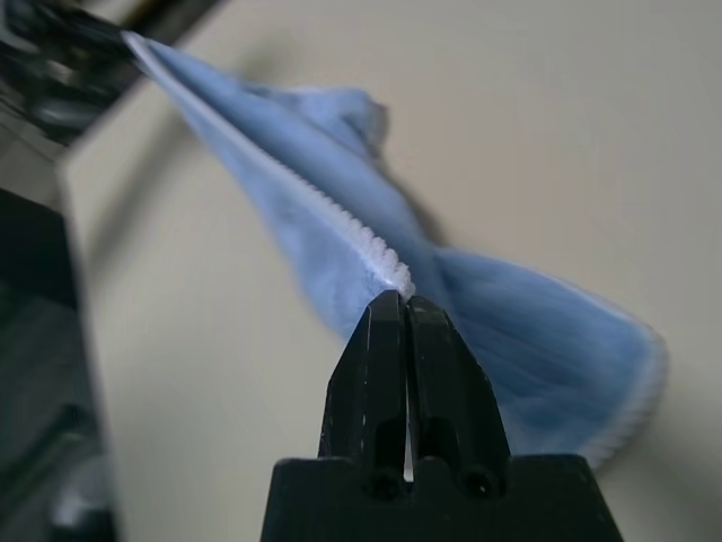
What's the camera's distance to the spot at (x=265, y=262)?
around 13.8 inches

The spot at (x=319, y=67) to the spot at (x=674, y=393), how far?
around 16.0 inches

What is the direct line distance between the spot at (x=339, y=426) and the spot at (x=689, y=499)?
around 7.1 inches

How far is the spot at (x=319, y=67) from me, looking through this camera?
around 17.7 inches

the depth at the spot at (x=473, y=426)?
around 3.1 inches

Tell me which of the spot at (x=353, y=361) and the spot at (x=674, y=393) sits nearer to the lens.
the spot at (x=353, y=361)

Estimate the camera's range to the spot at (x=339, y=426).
around 3.2 inches

